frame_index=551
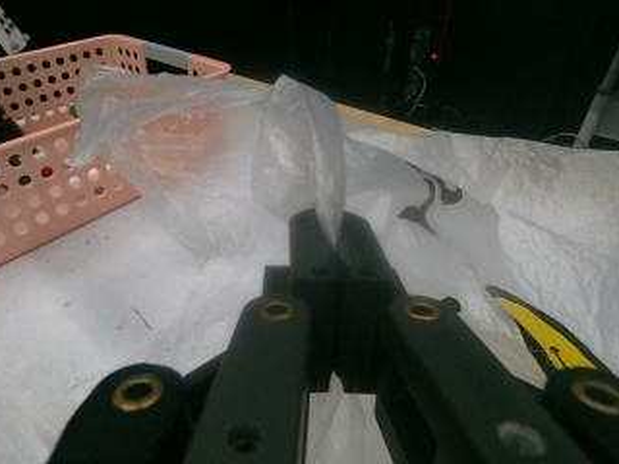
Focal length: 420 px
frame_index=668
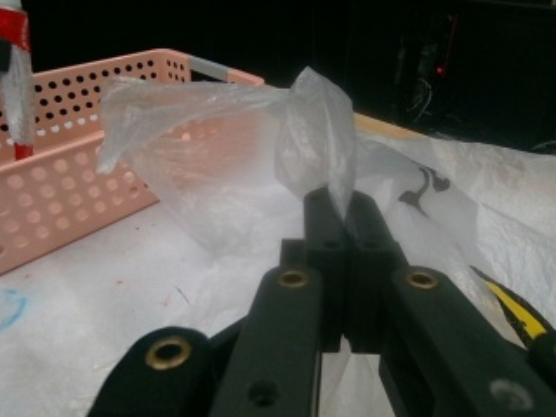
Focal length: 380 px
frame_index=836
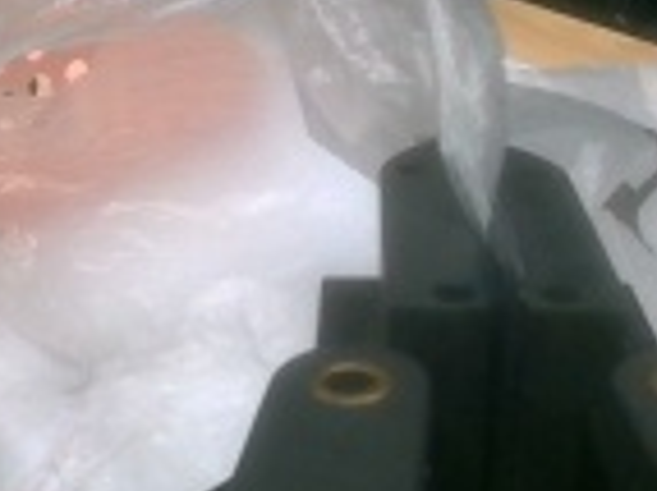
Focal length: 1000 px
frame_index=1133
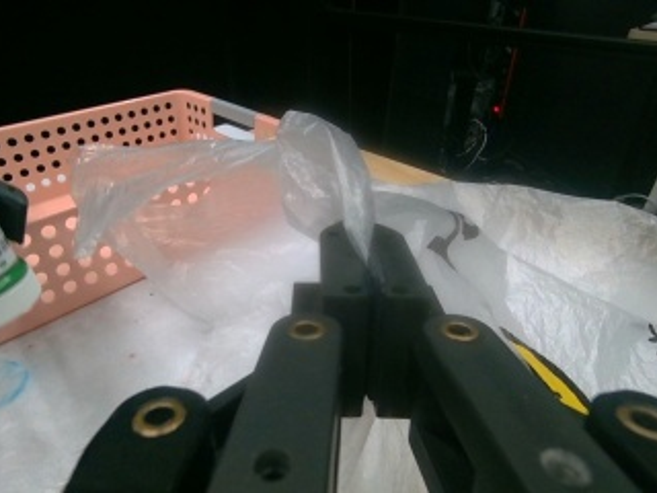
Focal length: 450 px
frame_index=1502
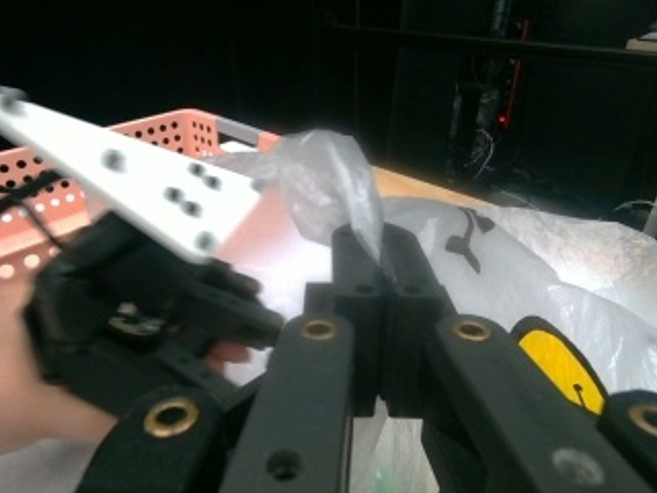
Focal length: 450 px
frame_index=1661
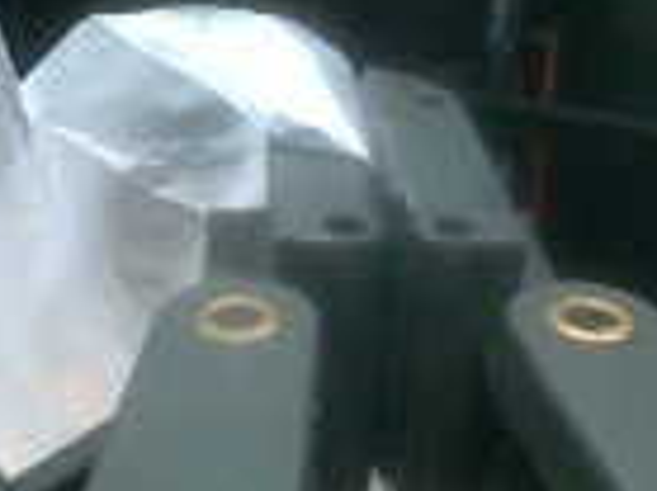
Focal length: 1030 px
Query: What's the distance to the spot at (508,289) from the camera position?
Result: Looks like 3 in.
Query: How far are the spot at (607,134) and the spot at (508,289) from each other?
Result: It's about 41 in.
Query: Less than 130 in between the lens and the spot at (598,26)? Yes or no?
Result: yes
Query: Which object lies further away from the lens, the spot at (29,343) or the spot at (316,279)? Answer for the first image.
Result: Farther: the spot at (29,343)
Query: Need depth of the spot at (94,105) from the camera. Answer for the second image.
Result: I'd say 19 in.
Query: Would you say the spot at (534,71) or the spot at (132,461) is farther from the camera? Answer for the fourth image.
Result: I think the spot at (534,71).
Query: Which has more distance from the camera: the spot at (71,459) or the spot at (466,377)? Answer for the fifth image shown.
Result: The spot at (71,459) lies farther out.
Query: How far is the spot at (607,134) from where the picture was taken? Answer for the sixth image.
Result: That's 43 in.
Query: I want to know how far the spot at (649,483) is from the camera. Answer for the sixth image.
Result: About 2 in.
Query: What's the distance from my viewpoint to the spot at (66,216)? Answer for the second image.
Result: Roughly 12 in from the viewpoint.
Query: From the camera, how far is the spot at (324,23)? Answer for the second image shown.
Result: That's 56 in.
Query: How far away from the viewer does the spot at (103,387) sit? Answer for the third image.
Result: That's 12 in.
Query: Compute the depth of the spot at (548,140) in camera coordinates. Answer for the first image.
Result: Maybe 61 in.
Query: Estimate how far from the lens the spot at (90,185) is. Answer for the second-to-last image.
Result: Its depth is about 5 in.
